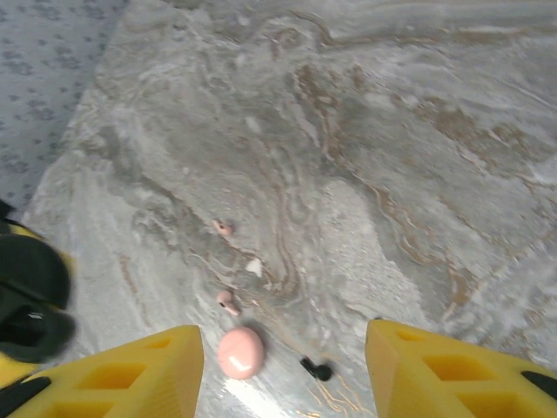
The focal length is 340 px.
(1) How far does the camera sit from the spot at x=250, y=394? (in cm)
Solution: 33.4 cm
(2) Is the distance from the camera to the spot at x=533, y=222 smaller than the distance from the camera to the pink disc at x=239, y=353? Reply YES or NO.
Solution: YES
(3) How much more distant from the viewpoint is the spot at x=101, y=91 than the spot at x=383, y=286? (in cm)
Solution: 32.7 cm
